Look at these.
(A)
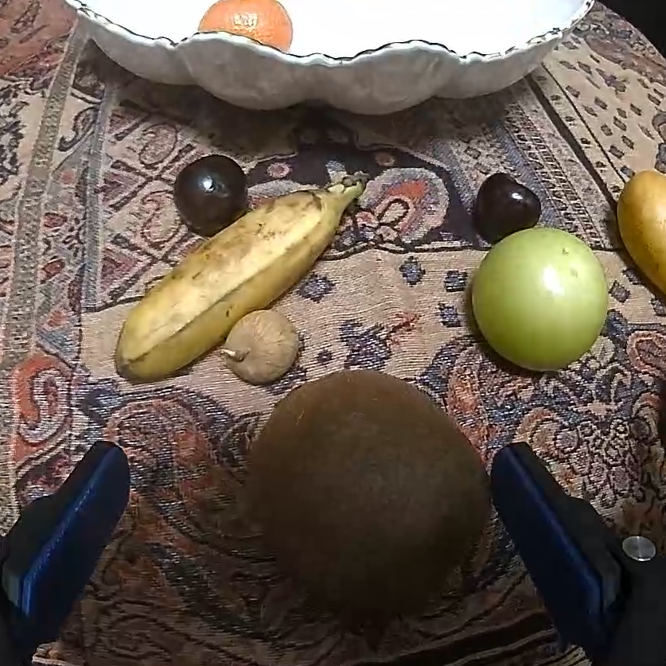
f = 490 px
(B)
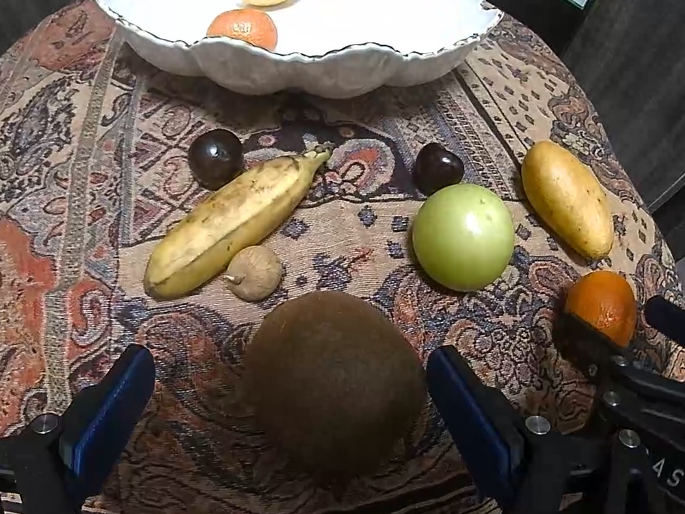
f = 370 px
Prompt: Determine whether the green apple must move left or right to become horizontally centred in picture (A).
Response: Left

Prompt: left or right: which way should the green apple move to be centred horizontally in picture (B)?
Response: Left

